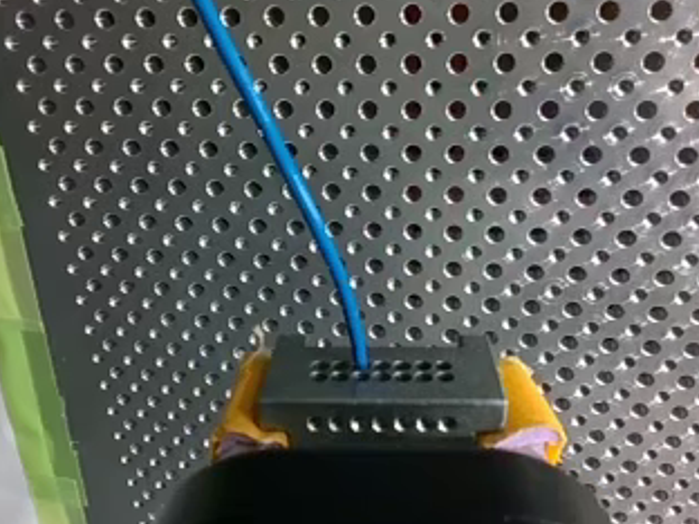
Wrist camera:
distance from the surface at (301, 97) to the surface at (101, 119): 10.2 centimeters
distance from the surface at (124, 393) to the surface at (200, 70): 20.8 centimeters
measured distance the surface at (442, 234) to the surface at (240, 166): 10.5 centimeters
